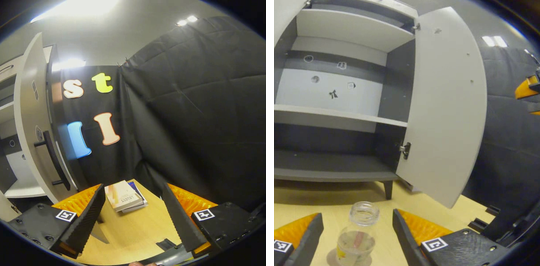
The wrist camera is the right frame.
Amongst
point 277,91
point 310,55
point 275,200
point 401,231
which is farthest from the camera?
point 310,55

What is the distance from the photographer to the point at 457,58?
34.9 cm

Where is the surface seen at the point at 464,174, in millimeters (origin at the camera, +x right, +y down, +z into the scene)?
(147, 104, 311)

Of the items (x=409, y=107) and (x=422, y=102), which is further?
(x=409, y=107)

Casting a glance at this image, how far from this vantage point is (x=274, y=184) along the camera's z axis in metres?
0.317

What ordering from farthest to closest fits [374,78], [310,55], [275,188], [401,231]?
[374,78], [310,55], [275,188], [401,231]

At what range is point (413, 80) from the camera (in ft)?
1.681

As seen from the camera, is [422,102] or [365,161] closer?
[422,102]

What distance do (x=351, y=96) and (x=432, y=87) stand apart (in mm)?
397

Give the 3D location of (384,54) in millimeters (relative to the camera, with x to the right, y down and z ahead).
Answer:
(-82, -507, 698)

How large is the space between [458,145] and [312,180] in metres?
0.414

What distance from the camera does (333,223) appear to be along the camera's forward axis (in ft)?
0.923

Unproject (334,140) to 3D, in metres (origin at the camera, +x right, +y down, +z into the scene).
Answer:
(-0.329, 0.040, 0.582)

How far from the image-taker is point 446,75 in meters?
0.385

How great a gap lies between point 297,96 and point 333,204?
536mm

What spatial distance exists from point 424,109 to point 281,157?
54.2 cm

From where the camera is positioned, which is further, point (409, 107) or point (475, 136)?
point (409, 107)

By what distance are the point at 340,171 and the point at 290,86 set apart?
1.568 feet

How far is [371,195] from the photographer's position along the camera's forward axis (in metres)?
0.501

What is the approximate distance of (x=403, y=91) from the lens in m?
0.564

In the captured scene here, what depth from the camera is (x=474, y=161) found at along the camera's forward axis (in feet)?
0.990

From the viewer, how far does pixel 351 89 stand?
2.020 feet

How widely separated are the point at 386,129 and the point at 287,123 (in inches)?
17.34
